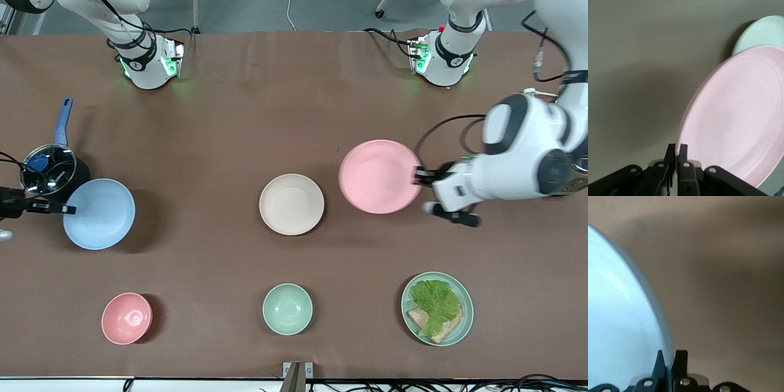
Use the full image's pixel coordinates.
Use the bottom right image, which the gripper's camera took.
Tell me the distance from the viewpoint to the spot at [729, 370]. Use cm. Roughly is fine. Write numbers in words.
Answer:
thirty-four centimetres
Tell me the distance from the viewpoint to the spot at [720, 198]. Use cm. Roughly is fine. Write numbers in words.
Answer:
twenty-five centimetres
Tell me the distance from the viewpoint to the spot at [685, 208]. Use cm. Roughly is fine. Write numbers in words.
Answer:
twenty-eight centimetres
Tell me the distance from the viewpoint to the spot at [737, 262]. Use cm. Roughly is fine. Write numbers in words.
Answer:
twenty-seven centimetres
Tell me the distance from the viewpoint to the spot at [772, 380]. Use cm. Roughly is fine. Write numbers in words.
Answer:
thirty-one centimetres
